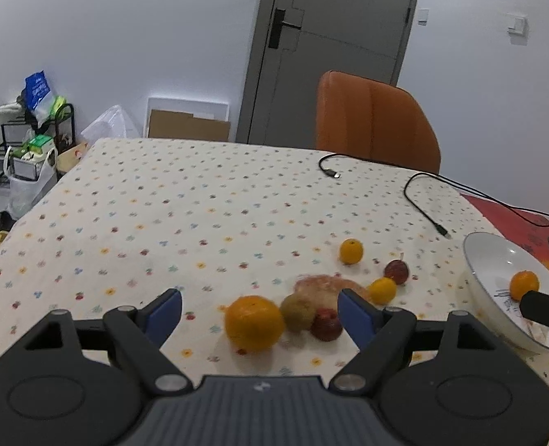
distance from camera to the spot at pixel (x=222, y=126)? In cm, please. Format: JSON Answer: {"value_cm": 160.0}
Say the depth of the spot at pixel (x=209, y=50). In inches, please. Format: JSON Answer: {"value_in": 55.5}
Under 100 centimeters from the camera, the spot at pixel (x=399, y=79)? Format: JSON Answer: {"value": false}
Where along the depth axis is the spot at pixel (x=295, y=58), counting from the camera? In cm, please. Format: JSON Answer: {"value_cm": 149.5}
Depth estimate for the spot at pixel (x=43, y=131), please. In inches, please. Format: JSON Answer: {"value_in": 51.1}
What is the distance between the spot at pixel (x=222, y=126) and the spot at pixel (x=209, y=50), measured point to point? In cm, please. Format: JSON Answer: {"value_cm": 43.9}
